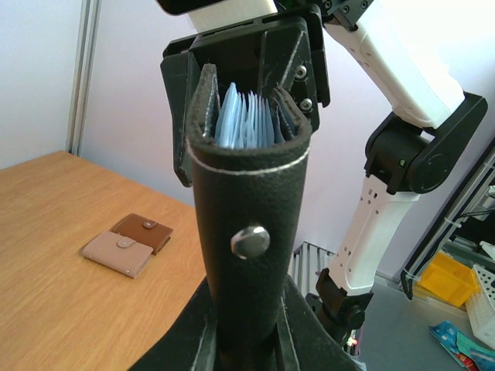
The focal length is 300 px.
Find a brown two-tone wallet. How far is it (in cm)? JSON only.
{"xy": [145, 231], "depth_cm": 64.2}
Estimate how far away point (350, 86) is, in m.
0.699
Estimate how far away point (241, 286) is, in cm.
6.0
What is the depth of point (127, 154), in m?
0.863
